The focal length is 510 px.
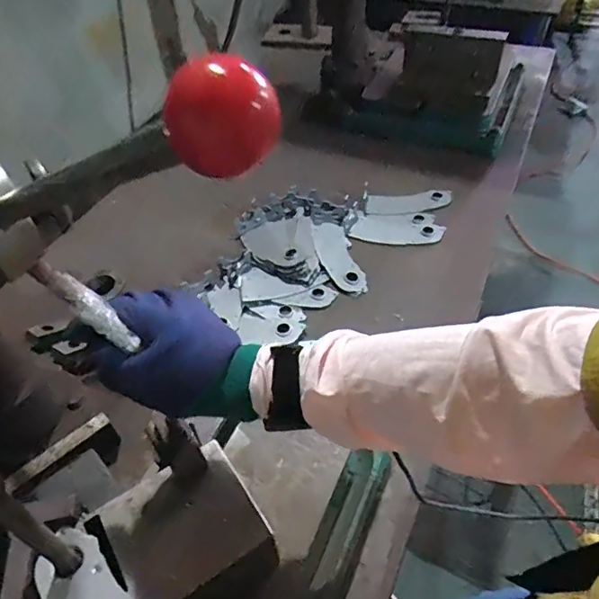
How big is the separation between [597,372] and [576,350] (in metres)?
0.02

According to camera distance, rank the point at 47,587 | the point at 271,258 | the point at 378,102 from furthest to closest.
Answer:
the point at 378,102 > the point at 271,258 > the point at 47,587

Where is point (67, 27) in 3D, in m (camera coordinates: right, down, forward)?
(-0.594, -0.698, 1.313)

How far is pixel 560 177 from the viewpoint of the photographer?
2.16 metres

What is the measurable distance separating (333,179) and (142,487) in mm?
774

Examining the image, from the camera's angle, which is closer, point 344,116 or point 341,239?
point 341,239

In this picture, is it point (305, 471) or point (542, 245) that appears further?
point (542, 245)

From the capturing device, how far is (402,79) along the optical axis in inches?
46.88

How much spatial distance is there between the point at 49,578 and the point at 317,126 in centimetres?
113.2

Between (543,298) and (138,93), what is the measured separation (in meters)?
1.57

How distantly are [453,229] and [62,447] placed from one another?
3.762 ft

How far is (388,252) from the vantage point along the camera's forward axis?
0.94 meters

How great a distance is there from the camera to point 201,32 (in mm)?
1730

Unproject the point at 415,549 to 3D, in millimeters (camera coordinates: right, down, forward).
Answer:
(271, 584, 1198)

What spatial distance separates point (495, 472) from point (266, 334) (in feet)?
1.67

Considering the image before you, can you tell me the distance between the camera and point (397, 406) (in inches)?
13.81

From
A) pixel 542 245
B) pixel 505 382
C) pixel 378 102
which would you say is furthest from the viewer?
pixel 542 245

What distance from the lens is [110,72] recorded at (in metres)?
1.47

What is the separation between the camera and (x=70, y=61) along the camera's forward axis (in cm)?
134.3

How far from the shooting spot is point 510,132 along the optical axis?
3.756 feet

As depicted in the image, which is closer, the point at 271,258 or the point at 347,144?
the point at 271,258

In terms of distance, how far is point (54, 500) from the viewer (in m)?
0.54

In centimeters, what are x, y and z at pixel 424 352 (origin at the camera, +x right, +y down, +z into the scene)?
(8.5, 3.6, 34.6)
